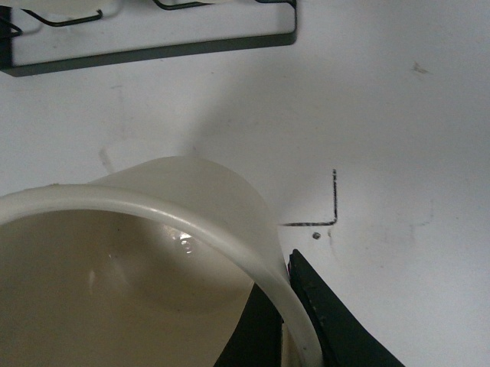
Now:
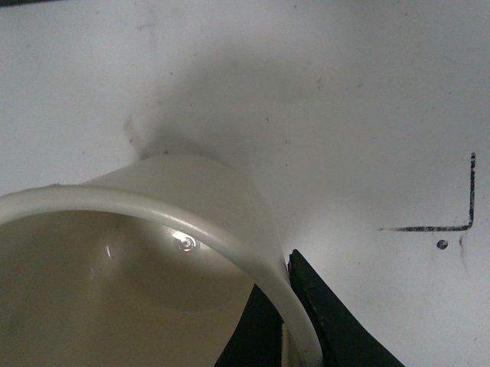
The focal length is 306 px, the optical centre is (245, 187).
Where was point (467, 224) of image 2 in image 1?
[333, 220]
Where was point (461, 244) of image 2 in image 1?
[329, 235]
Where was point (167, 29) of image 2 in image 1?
[129, 88]
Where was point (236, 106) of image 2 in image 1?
[174, 139]
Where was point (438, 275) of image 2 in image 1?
[315, 259]
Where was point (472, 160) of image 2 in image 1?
[334, 174]
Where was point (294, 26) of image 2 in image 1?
[211, 85]
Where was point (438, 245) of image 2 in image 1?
[313, 236]
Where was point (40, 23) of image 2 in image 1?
[48, 85]
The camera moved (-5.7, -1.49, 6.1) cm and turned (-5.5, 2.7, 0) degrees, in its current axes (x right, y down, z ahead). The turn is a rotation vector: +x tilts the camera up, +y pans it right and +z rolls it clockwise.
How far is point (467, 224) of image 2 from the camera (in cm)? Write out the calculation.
In image 1: (333, 220)
Lens distortion: small
Corrected for the turn = (333, 220) rotated by (5.5, -2.7, 0) degrees = (317, 190)
Parallax in x = 317 - 467 = -150 px
Pixels from centre = 317 - 245 = 72 px
Depth = (focal length * move right - pixels from centre * move ahead) / parallax = (306 * (-5.7) - 72 * 6.1) / (-150) = (-1744.2 - 439.2) / (-150) = -2183.4 / (-150) = 14.6 cm
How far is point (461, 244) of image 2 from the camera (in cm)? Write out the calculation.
In image 1: (329, 235)
Lens distortion: small
Corrected for the turn = (329, 235) rotated by (5.5, -2.7, 0) degrees = (313, 205)
Parallax in x = 313 - 461 = -148 px
Pixels from centre = 313 - 245 = 68 px
Depth = (focal length * move right - pixels from centre * move ahead) / parallax = (306 * (-5.7) - 68 * 6.1) / (-148) = (-1744.2 - 414.8) / (-148) = -2159 / (-148) = 14.6 cm
